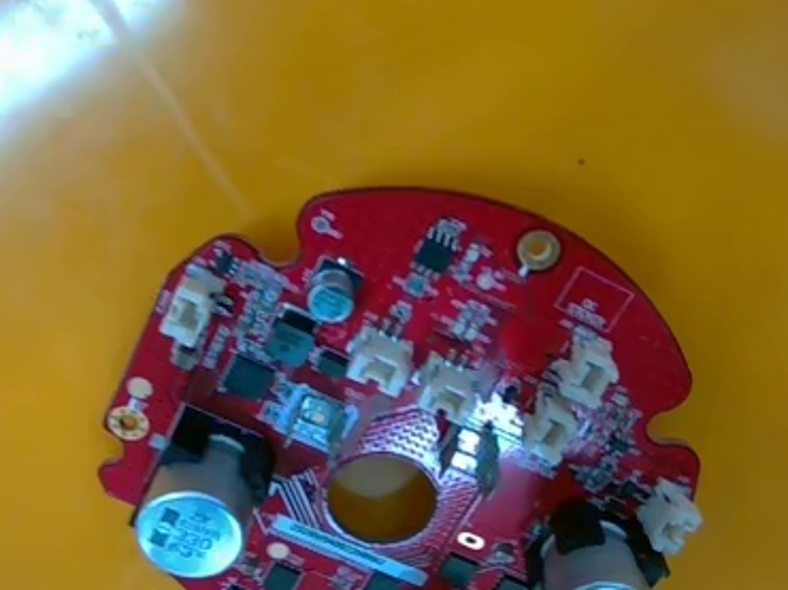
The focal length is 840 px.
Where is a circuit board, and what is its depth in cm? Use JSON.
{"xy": [510, 369], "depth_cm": 12.7}
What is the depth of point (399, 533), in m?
0.140
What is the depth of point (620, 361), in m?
0.126
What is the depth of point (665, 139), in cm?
13.3
